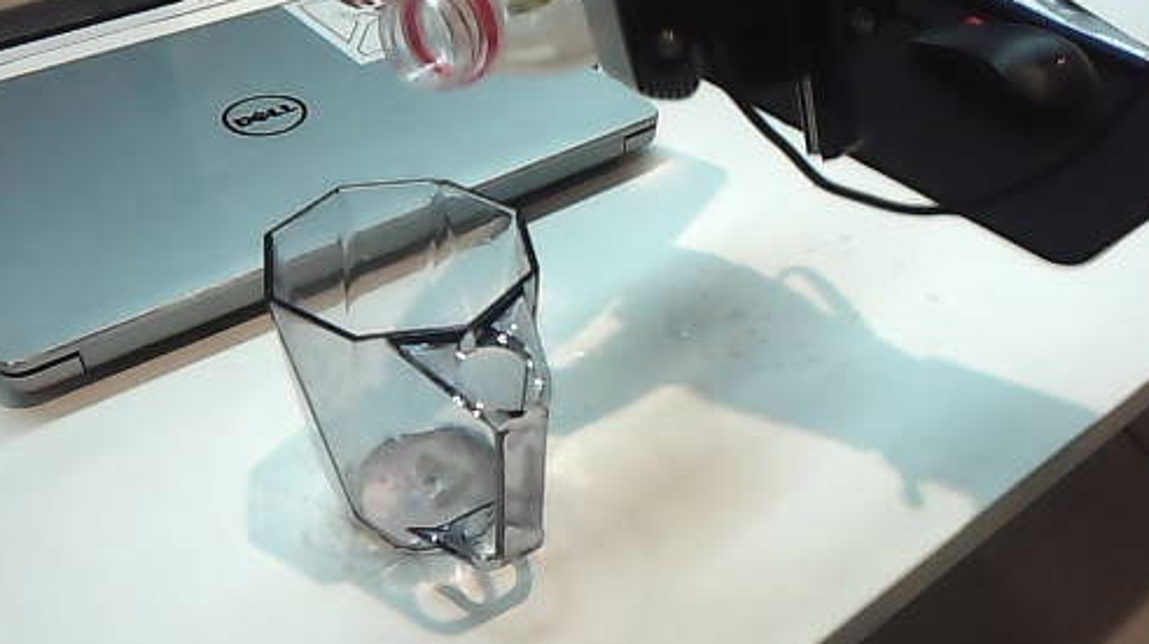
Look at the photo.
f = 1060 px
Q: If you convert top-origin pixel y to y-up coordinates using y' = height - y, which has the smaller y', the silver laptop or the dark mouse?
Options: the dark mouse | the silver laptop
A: the silver laptop
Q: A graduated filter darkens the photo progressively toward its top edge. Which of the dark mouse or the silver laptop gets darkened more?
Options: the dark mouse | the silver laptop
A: the dark mouse
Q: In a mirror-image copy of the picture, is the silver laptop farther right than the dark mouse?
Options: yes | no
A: yes
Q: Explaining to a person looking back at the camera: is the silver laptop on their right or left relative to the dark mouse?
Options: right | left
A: right
